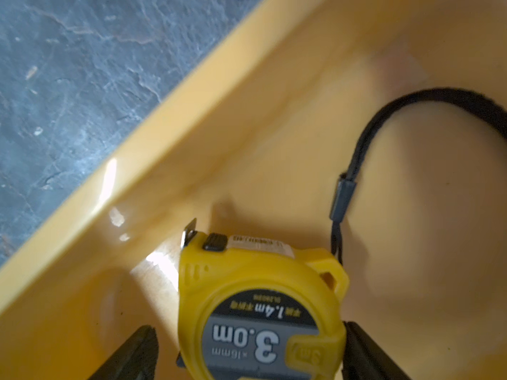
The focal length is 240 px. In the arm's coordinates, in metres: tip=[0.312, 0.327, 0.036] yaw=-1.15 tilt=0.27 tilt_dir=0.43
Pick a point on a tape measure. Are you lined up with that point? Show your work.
Tape measure: at (262, 332)
Spot straight below the gripper: (247, 345)
Error right in the image ≈ 0.004 m
Error up in the image ≈ 0.015 m
Image right, in the arm's axes = (cos(yaw), sin(yaw)) = (cos(-1.15), sin(-1.15)) = (0.408, -0.913)
Image up, in the arm's axes = (-sin(yaw), cos(yaw)) = (0.913, 0.408)
Move = error right × image right + error up × image up = 0.004 × (0.408, -0.913) + 0.015 × (0.913, 0.408) = (0.015, 0.002) m
New position = tip + move = (0.312, 0.327) + (0.015, 0.002) = (0.327, 0.329) m
Length of the move = √(0.015² + 0.002²) = 0.015 m
Lined up (within 0.02 m)? 0.015 < 0.02, so yes
